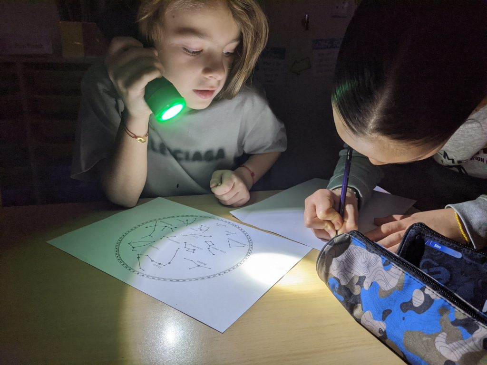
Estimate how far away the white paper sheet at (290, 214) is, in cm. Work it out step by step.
Opposite edges: (230, 212), (413, 201)
Real span ≈ 37.4 cm
Span in pixels = √((413 - 230)² + (212 - 201)²) = 183 px
Focal length ≈ 330 px
Distance from the camera = focal length · real span / span in pixels = 330 · 37.4 / 183 = 67.4 cm
